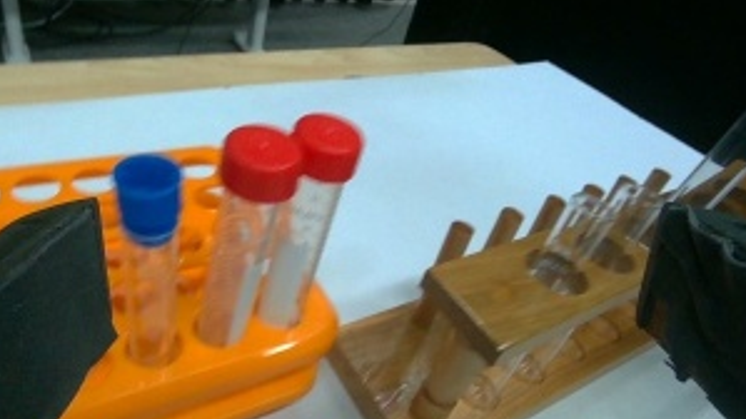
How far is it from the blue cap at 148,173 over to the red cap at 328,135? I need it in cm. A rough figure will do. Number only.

5

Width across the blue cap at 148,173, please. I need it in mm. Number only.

14

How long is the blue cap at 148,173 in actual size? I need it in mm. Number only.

22

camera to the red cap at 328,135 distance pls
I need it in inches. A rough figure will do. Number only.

6

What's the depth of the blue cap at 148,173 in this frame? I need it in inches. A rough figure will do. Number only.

5

